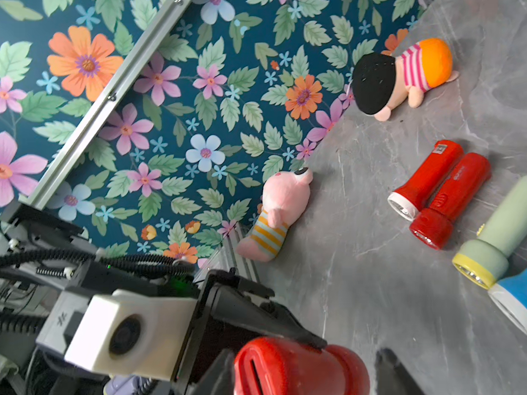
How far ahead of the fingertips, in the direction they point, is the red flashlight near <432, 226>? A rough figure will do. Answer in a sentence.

The forward offset of the red flashlight near <432, 226> from the gripper's fingertips along the gripper's axis is 23 cm.

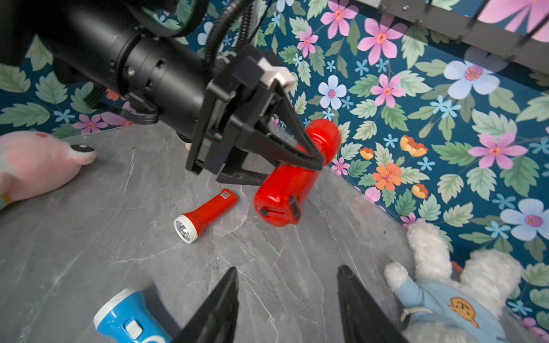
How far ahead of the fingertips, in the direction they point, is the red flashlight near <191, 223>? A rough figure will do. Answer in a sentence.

The forward offset of the red flashlight near <191, 223> from the gripper's fingertips along the gripper's axis is 19 cm.

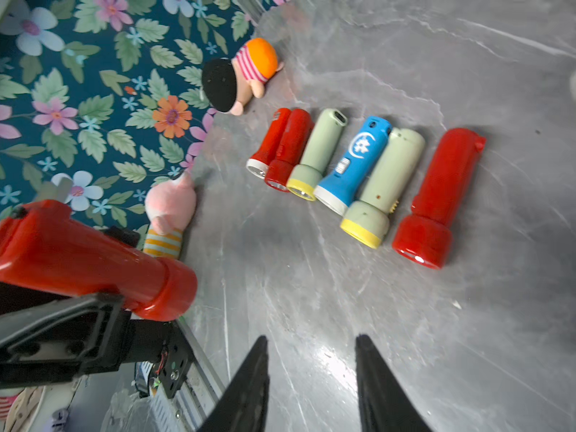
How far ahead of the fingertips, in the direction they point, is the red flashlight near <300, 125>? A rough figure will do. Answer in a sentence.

The forward offset of the red flashlight near <300, 125> from the gripper's fingertips along the gripper's axis is 32 cm.

